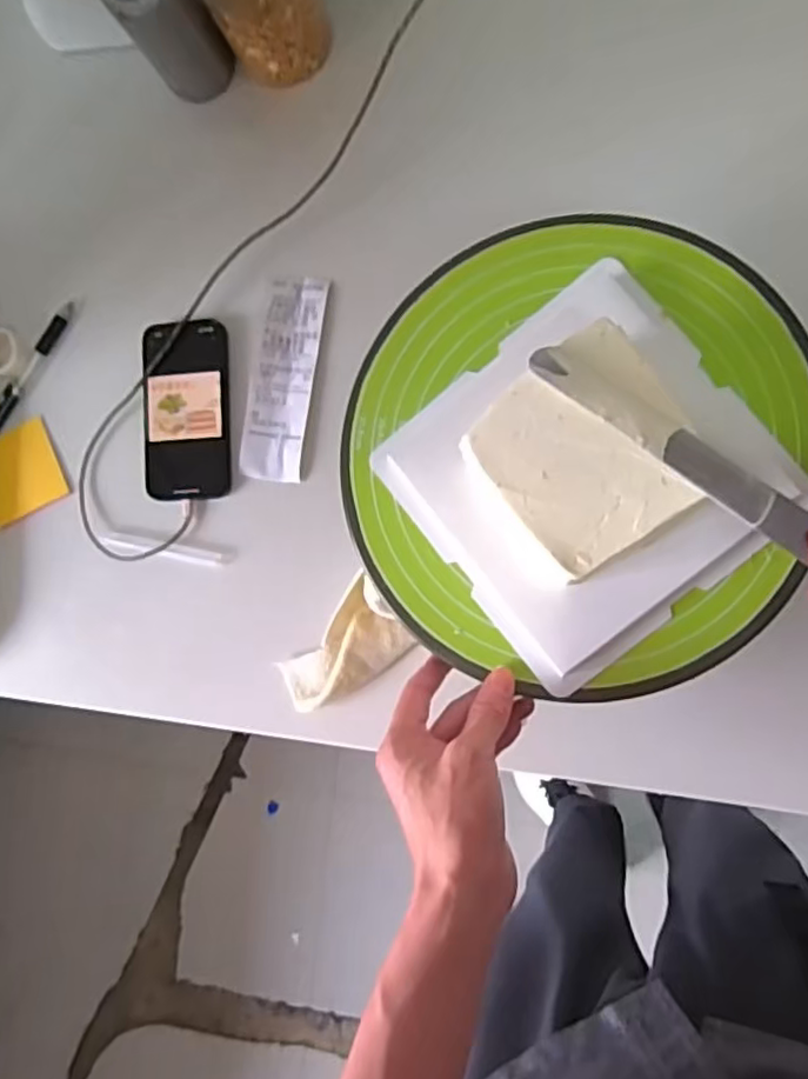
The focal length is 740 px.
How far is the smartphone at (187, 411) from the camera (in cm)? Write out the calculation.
Opposite edges: (190, 321), (196, 500)
True size across the line of sight ~ 15.0 cm
Size in pixels = sqrt((196 - 190)**2 + (500 - 321)**2) = 179 px
Depth = focal length * true size / size in pixels = 740 * 15.0 / 179 = 62.0 cm
